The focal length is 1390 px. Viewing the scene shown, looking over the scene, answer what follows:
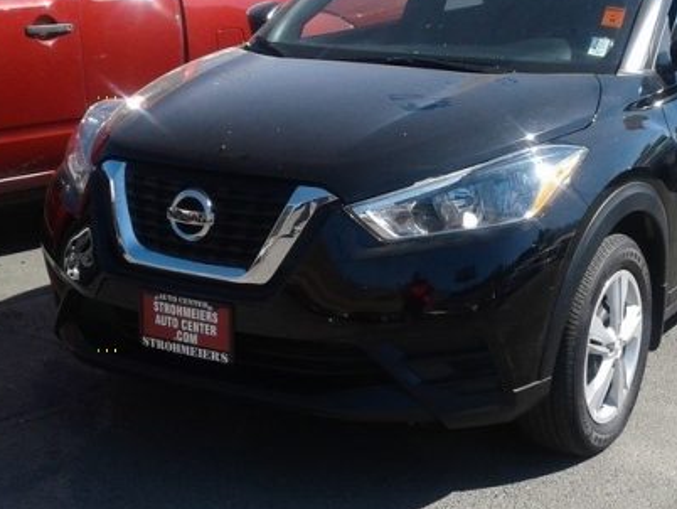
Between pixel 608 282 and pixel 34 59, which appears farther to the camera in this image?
pixel 34 59

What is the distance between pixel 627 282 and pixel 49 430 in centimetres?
202

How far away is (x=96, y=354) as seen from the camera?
4499 millimetres

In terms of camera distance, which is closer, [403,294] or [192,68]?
[403,294]

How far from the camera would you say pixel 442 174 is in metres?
4.08

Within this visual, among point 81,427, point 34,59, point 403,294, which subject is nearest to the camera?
point 403,294

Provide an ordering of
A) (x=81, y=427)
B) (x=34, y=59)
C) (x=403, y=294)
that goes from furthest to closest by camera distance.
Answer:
(x=34, y=59) → (x=81, y=427) → (x=403, y=294)

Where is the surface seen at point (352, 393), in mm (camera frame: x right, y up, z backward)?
(43, -406, -4070)

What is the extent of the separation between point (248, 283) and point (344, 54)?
1.42m

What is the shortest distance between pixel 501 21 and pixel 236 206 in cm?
153

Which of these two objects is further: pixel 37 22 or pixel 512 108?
pixel 37 22

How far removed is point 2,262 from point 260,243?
3.16m

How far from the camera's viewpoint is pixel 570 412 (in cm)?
432

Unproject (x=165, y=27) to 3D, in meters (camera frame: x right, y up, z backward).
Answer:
(-0.88, 1.16, -7.18)

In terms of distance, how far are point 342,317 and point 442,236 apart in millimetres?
370

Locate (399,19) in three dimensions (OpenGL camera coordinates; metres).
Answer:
(0.24, 0.91, -5.38)

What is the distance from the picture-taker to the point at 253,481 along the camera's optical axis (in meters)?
4.39

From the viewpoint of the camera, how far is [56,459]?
15.0 feet

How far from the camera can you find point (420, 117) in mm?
4355

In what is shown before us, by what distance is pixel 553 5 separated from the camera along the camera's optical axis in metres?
5.12

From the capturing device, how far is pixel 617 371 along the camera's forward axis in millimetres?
4612

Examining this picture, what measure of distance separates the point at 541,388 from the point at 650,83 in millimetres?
1287

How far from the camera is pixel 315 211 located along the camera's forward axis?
404 centimetres
